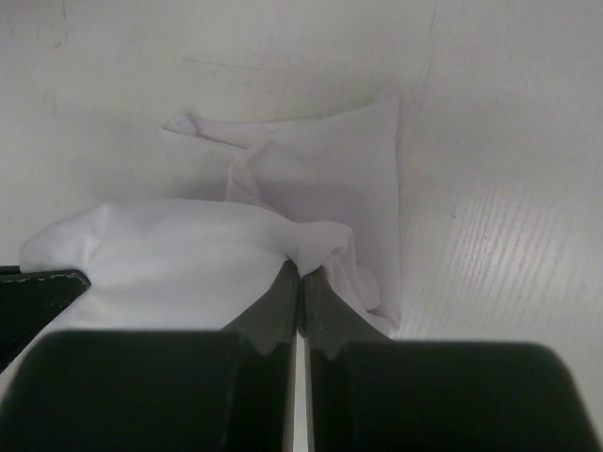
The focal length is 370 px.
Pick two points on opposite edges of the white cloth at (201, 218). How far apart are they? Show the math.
Actual span ≈ 20.7 cm
Opposite edges: (56, 222), (397, 213)
Apparent span = √((397 - 56)² + (222 - 213)²) = 341 px
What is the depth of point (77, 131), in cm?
34.4
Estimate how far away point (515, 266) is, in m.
0.236
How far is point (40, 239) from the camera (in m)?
0.193
